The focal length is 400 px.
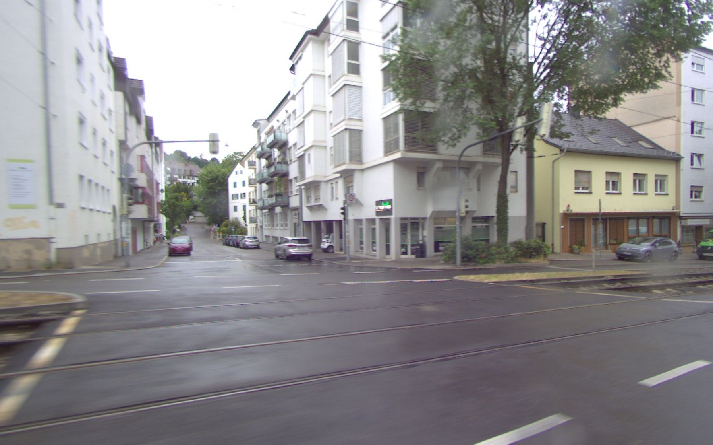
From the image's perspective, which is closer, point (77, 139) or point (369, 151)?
point (77, 139)

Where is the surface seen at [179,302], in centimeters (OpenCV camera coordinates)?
(-352, 154, 797)

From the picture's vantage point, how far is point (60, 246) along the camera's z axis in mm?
16162

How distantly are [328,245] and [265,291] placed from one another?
22535 millimetres

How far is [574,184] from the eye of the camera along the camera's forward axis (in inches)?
1140

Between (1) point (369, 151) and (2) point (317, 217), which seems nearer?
(1) point (369, 151)

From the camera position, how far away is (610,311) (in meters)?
7.17

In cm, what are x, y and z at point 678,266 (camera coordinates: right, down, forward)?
(1473, 194, 1773)

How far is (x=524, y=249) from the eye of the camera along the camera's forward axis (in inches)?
829

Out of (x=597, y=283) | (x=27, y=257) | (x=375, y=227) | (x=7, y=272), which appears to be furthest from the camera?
(x=375, y=227)

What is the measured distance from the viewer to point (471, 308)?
7429 millimetres

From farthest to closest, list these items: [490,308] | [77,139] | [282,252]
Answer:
1. [282,252]
2. [77,139]
3. [490,308]

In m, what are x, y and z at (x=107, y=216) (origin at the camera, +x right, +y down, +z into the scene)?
(-15.44, -0.36, 25.00)

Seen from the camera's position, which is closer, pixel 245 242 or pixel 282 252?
pixel 282 252

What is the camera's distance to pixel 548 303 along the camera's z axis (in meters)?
7.94

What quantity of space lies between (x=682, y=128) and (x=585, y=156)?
12.0 meters

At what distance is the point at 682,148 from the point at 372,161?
1112 inches

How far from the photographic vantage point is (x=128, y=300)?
8.03 metres

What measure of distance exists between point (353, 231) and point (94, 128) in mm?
16172

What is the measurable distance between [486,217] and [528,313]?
19139mm

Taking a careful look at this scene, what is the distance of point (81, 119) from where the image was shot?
19.6m

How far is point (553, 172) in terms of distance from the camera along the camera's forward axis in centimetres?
2772

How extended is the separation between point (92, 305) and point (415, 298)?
6.28 m
